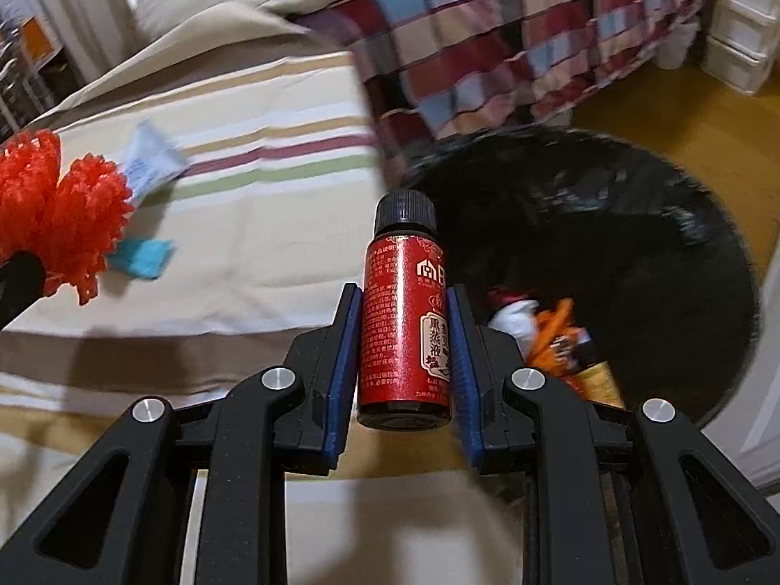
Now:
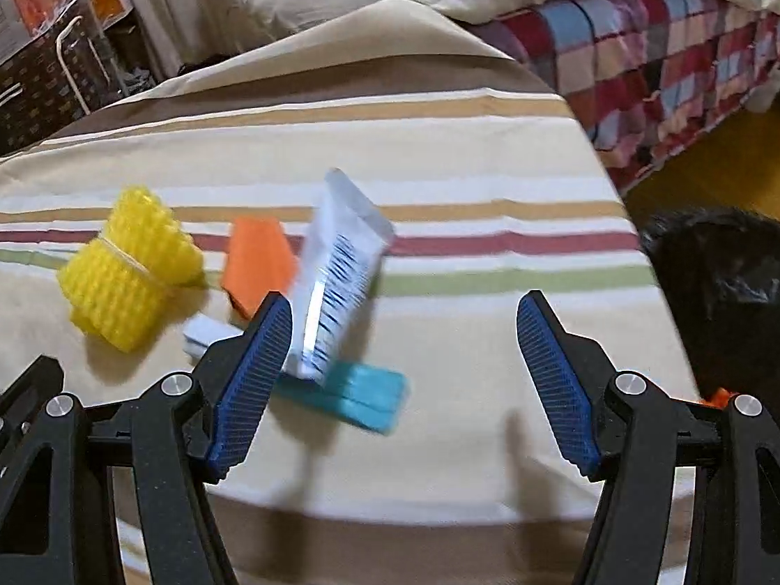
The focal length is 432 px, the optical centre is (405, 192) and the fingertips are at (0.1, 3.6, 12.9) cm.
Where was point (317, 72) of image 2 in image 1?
[169, 69]
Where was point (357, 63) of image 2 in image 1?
[196, 56]
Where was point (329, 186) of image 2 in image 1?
[139, 131]
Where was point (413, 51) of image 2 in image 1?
[233, 40]
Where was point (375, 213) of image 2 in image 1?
[177, 150]
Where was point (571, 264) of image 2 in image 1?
[303, 161]
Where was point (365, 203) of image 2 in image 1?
[171, 144]
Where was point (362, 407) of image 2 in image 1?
[142, 265]
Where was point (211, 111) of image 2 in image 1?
[98, 112]
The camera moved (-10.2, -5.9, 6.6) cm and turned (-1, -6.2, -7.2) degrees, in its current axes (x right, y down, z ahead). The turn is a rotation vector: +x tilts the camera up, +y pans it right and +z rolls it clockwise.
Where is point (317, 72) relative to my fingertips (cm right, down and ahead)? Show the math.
Match in image 1: (169, 69)
Lens distortion: too large to triangulate
Depth by eye ≈ 30.1 cm
Right of the camera ≈ -6.4 cm
Down from the camera ≈ -8.7 cm
Offset = (right, down, depth) - fingertips = (-6.4, -8.7, 30.1) - (0.1, 3.6, 12.9) = (-6.5, -12.3, 17.2) cm
Between the fingers? no
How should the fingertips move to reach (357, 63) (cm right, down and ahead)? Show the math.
Match in image 1: (196, 56)
Lens distortion: too large to triangulate
Depth by eye ≈ 29.7 cm
Right of the camera ≈ -3.4 cm
Down from the camera ≈ -9.2 cm
Offset = (right, down, depth) - fingertips = (-3.4, -9.2, 29.7) - (0.1, 3.6, 12.9) = (-3.5, -12.8, 16.8) cm
Between the fingers? no
